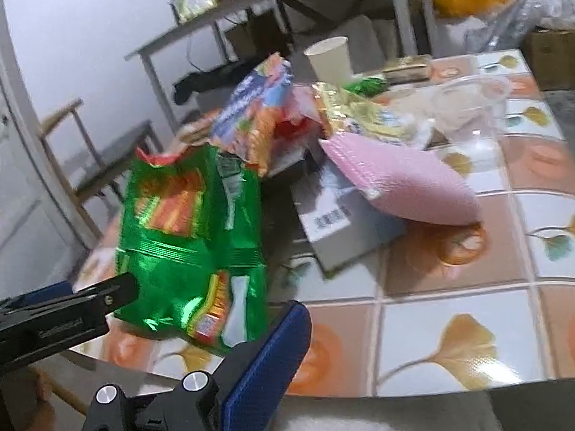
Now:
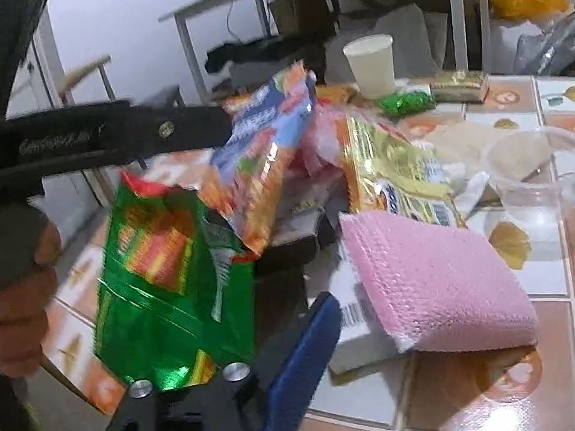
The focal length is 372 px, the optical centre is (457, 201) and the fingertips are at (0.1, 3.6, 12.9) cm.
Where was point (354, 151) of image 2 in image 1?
[325, 102]
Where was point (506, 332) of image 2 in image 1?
[451, 204]
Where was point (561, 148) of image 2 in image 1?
[494, 96]
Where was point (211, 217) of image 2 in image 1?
[223, 154]
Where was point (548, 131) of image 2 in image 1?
[482, 85]
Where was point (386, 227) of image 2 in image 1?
[356, 142]
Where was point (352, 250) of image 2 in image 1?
[332, 158]
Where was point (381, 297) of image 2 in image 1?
[355, 175]
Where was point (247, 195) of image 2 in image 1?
[248, 142]
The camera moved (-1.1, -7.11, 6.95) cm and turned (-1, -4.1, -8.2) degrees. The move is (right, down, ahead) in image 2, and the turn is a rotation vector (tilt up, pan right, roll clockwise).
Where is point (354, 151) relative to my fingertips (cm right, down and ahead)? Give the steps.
Match in image 1: (325, 102)
Lens distortion: too large to triangulate
Estimated depth ≈ 23.4 cm
Right of the camera ≈ -6.7 cm
Down from the camera ≈ -3.3 cm
Offset = (right, down, depth) - fingertips = (-6.7, -3.3, 23.4) - (0.1, 3.6, 12.9) = (-6.8, -6.9, 10.5) cm
Is that point where the fingertips would close? no
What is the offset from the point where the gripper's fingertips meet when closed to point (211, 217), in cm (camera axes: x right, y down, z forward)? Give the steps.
Match in image 1: (223, 154)
Lens distortion: too large to triangulate
Estimated depth ≈ 17.4 cm
Right of the camera ≈ -13.7 cm
Down from the camera ≈ 0.9 cm
Offset = (right, down, depth) - fingertips = (-13.7, 0.9, 17.4) - (0.1, 3.6, 12.9) = (-13.8, -2.7, 4.5) cm
Is that point where the fingertips would close? no
